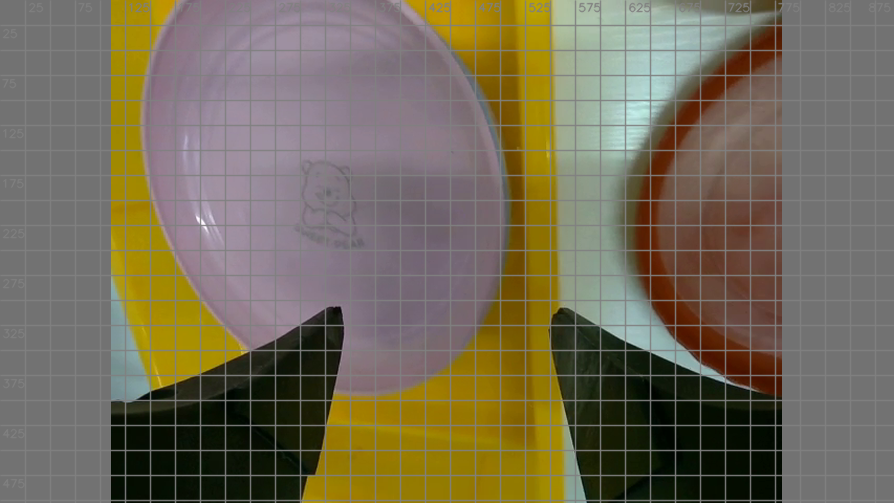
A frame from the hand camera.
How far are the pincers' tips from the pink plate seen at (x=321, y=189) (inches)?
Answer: About 3.7 in.
